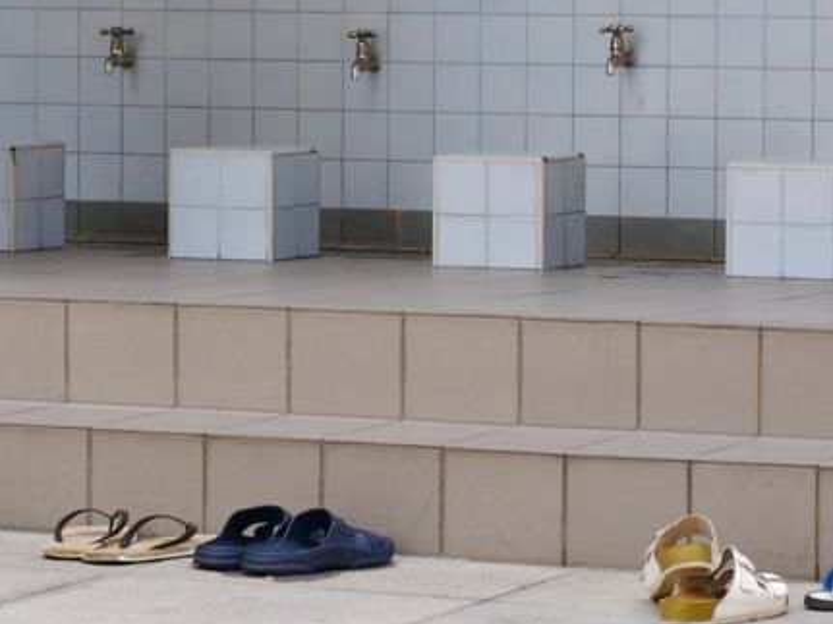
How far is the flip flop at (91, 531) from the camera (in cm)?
792.2
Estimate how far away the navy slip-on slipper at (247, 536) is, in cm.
762.9
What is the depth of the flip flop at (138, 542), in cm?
778.9
